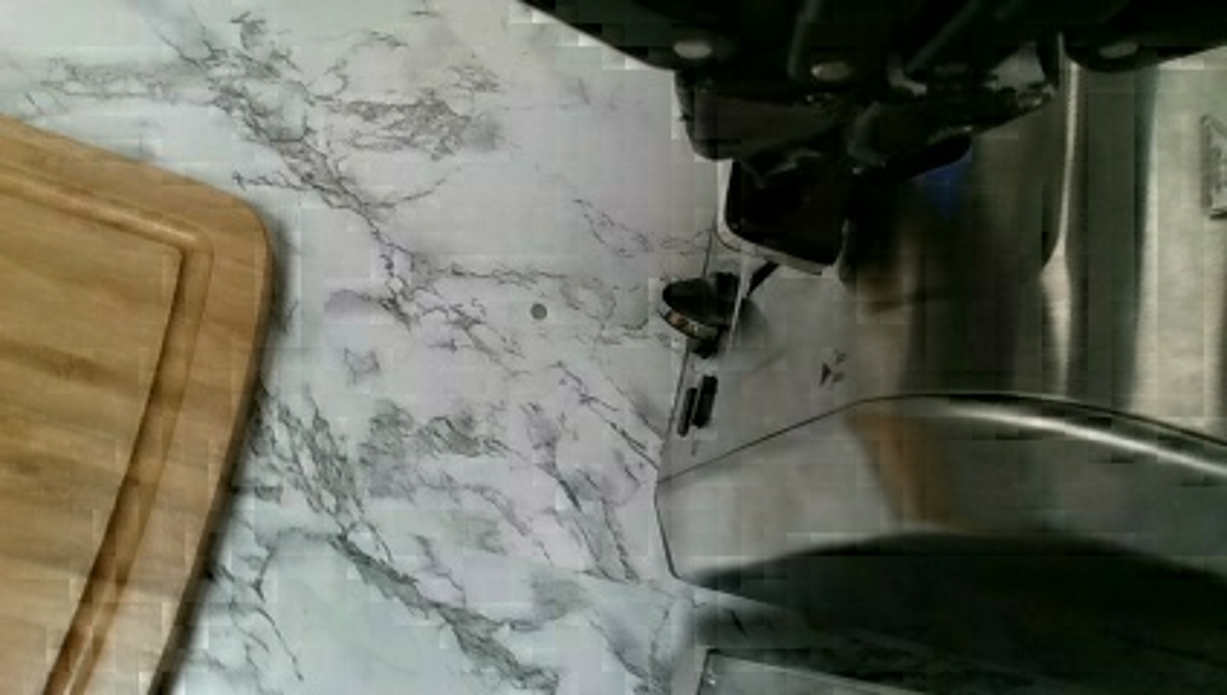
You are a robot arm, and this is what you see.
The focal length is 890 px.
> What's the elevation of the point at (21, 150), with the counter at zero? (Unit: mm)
Approximately 19 mm.
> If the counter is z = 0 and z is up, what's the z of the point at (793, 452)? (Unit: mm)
Approximately 126 mm.
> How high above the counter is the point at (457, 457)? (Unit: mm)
Approximately 0 mm.
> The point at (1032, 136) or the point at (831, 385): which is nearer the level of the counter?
The point at (831, 385).
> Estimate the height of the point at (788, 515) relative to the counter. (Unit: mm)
Approximately 116 mm.
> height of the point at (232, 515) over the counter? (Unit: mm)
Approximately 0 mm.
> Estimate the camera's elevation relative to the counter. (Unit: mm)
Approximately 308 mm.
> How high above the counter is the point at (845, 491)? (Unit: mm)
Approximately 140 mm.
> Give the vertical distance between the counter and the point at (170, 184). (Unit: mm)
Approximately 19 mm.
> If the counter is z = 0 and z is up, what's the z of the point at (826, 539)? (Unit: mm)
Approximately 128 mm.
